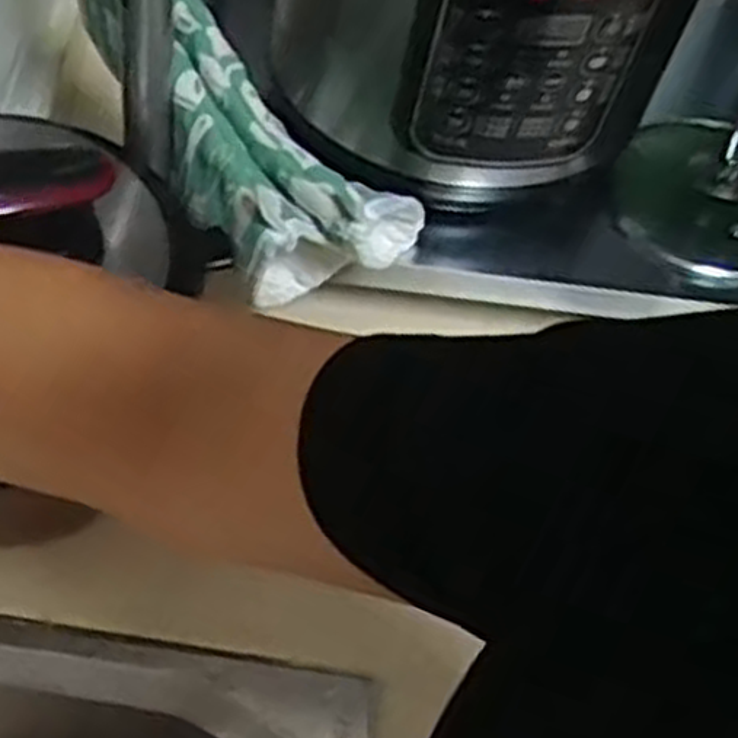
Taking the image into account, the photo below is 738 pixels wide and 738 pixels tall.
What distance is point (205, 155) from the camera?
2.099 feet

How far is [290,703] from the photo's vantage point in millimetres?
626

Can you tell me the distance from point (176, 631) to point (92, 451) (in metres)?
0.306

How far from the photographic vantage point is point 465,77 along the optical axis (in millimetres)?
658

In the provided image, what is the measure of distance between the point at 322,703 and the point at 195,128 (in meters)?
0.356

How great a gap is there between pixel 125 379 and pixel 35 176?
23.3 centimetres

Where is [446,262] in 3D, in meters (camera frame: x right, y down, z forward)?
(0.049, -0.071, 0.743)

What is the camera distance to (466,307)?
2.525ft

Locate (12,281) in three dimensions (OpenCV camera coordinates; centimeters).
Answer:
(-12.1, -3.0, 34.4)

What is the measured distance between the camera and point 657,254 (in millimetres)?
776

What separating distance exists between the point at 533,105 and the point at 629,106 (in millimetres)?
99

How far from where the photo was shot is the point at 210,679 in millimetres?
629

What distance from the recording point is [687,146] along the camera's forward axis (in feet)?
2.759

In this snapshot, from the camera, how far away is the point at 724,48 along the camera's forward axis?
3.197 ft

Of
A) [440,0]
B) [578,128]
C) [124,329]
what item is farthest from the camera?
[578,128]

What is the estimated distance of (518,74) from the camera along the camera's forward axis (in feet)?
2.140

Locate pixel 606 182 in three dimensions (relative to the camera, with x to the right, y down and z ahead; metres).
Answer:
(0.160, -0.128, 0.783)

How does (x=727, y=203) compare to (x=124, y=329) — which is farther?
(x=727, y=203)

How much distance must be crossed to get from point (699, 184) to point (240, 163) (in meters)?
0.360

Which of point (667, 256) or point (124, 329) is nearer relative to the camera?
point (124, 329)

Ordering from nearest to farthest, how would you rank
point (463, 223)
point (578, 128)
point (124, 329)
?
point (124, 329) < point (578, 128) < point (463, 223)

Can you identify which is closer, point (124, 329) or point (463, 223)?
point (124, 329)

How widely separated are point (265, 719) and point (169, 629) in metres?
0.080
